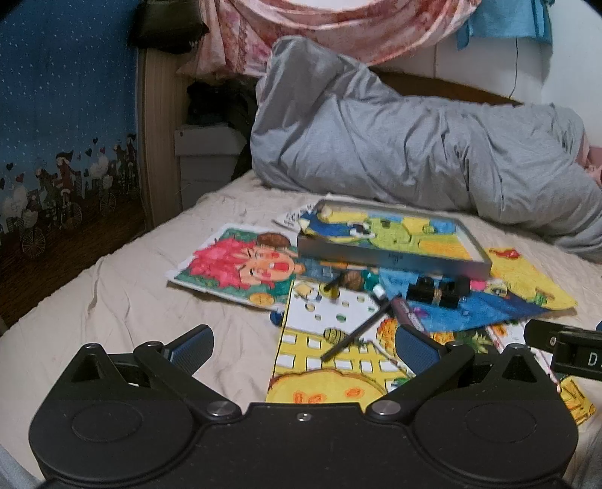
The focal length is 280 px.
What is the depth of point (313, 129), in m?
0.879
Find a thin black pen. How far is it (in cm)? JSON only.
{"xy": [357, 331], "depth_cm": 31.5}
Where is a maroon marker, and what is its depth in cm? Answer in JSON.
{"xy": [408, 313], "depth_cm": 33.3}
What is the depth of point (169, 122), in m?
1.109
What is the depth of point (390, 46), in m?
1.026
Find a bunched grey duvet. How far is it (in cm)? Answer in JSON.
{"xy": [395, 150], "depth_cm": 77.0}
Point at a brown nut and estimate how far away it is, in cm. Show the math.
Position in the image: (274, 239)
Opposite edges: (257, 237), (290, 242)
Size in pixels = sqrt((290 - 257)^2 + (242 - 237)^2) = 33 px
True size ≈ 6.6 cm
Depth = focal length * true size / size in pixels = 280 * 6.6 / 33 = 56.0 cm
